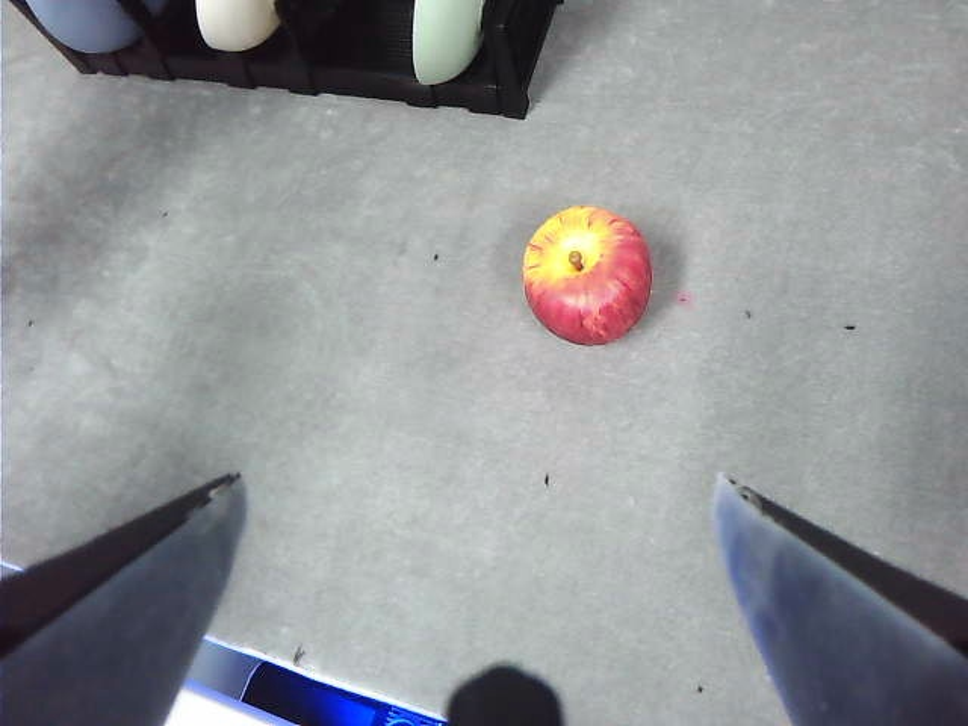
How far do I shift left or right to line up with the apple? Roughly is fine.
It's 47 millimeters right.

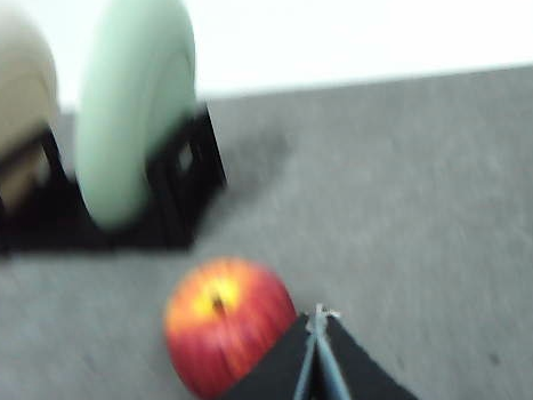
How far do I shift left or right to line up with the plate at column 138, row 94? Roughly is fine.
It's 123 millimeters left.

